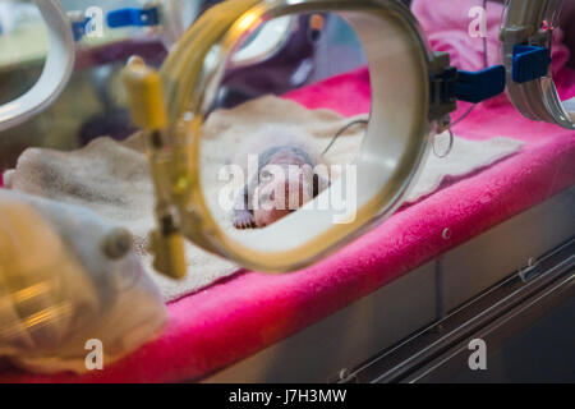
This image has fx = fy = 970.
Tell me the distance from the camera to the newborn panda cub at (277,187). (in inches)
approx. 40.0 in

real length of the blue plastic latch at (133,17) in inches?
approx. 2.5 in

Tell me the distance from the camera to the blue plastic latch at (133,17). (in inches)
approx. 46.5 in

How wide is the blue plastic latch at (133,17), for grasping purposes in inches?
approx. 0.8 in

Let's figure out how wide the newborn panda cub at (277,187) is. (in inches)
approx. 2.7 in

